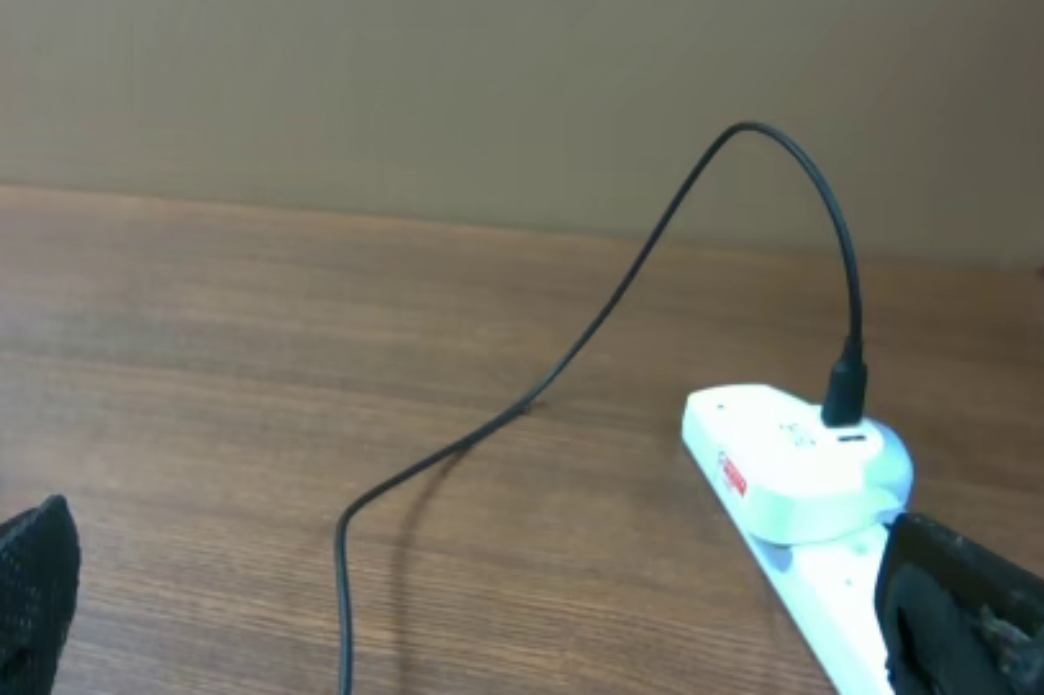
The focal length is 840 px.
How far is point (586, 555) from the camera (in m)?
0.34
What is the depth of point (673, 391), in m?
0.45
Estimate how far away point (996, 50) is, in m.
0.53
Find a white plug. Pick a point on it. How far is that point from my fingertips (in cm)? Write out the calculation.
Where the fingertips would meet: pixel (477, 552), depth ≈ 9.5 cm
White plug: pixel (809, 480), depth ≈ 30.3 cm
Ahead = object depth − fingertip depth = 30.3 − 9.5 = 20.8 cm
Right of the fingertips ≈ 12.1 cm
Down from the fingertips ≈ 5.1 cm
Straight-line distance = √(ahead² + right² + down²) = √(20.8² + 12.1² + 5.1²) = 24.6 cm
